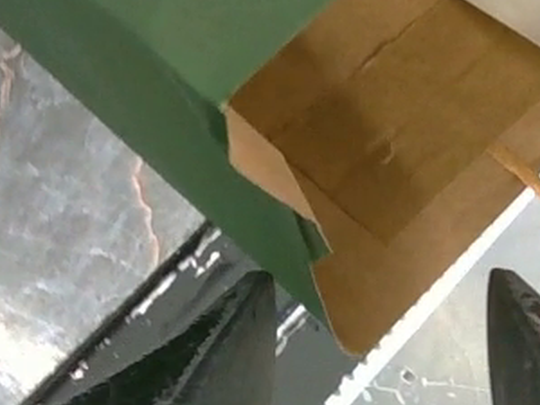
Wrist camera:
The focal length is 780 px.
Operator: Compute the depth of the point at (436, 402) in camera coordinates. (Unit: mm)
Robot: 451 mm
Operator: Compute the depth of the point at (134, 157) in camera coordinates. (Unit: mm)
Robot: 360 mm
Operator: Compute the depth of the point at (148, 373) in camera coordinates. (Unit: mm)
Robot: 99 mm
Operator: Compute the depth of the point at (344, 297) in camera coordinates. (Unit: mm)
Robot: 181 mm
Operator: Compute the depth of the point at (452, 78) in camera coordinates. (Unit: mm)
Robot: 202 mm
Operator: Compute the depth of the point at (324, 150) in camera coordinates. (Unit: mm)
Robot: 199 mm
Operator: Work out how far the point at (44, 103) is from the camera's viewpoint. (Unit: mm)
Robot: 341 mm
